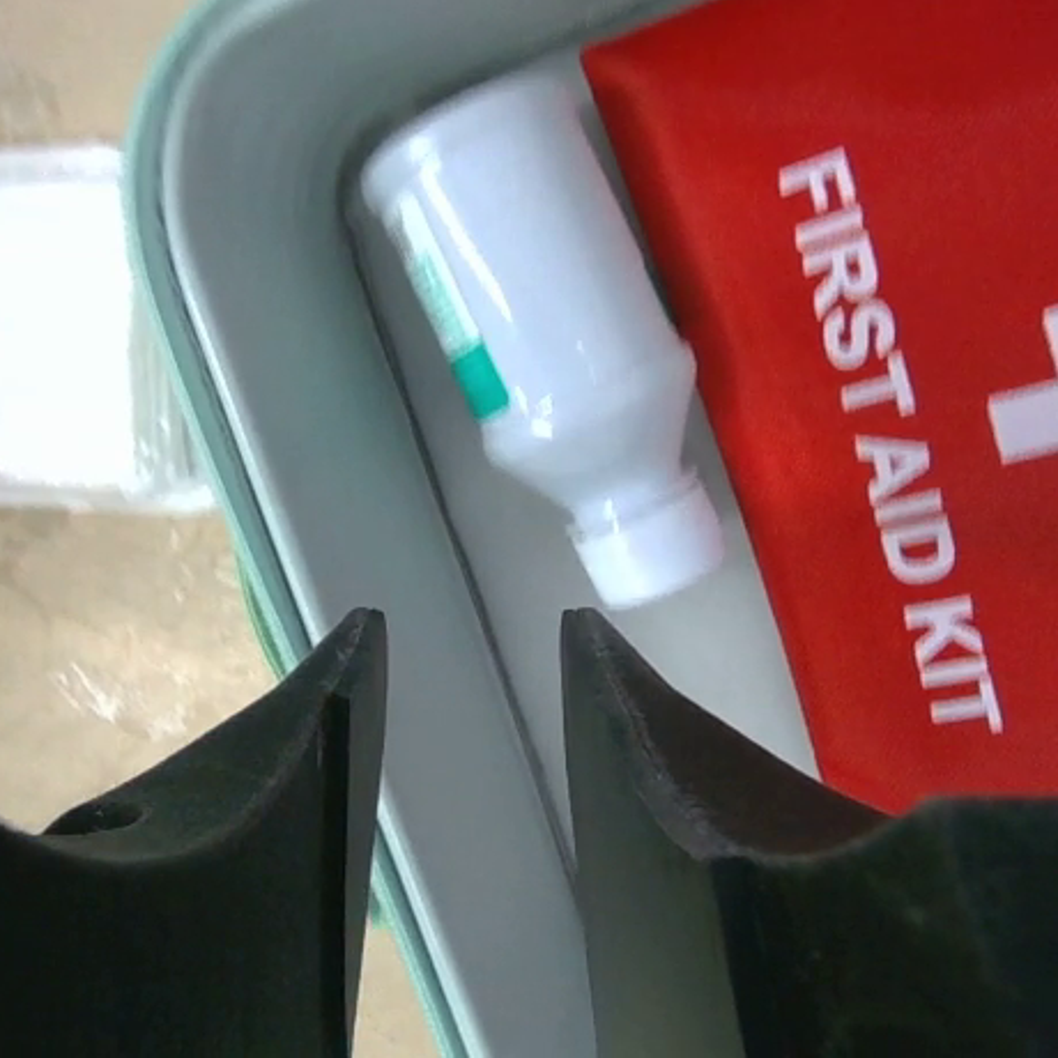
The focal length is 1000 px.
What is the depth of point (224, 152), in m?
0.17
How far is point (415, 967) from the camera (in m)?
0.18
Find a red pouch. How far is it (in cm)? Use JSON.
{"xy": [1036, 185], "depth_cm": 17.5}
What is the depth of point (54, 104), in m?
0.25
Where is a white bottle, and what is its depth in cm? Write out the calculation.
Pixel: (488, 194)
Edge pixels: (446, 101), (680, 586)
Size in pixels = √((680 - 446)² + (586 - 101)²) = 538 px
Physical size ≈ 10.2 cm
Depth = focal length · physical size / size in pixels = 1000 · 10.2 / 538 = 19.0 cm
